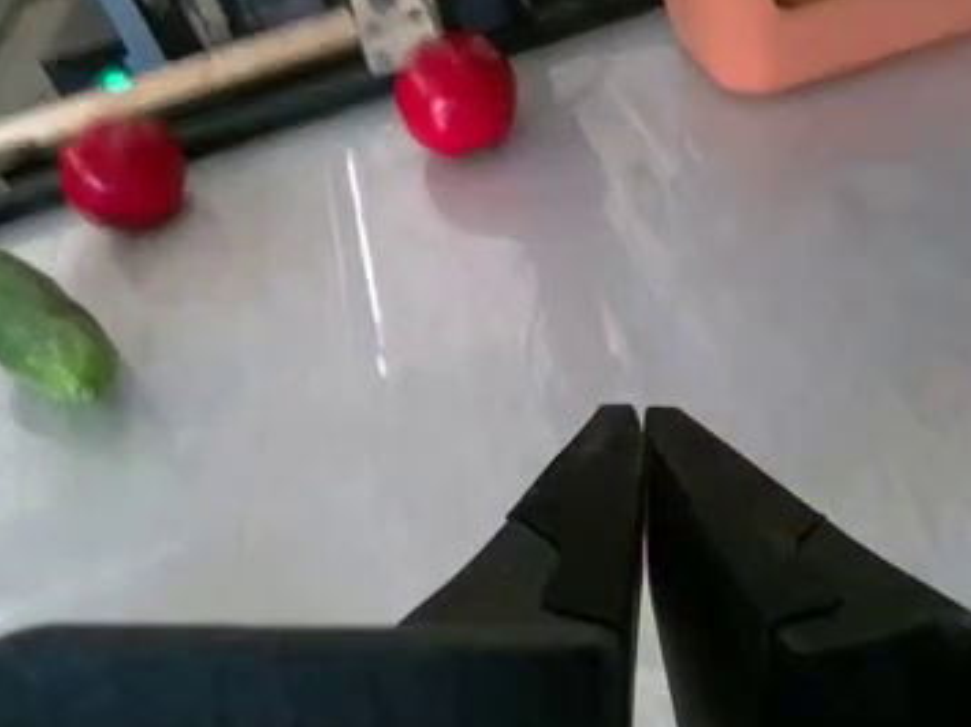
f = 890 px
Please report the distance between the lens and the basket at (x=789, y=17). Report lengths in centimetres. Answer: 43.5 centimetres.
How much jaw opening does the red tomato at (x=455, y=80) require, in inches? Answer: 2.5 inches.
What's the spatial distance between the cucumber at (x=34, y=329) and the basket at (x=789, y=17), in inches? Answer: 15.1 inches.
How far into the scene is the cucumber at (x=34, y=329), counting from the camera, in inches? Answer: 15.7 inches.
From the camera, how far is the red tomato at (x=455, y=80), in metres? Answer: 0.473 metres.
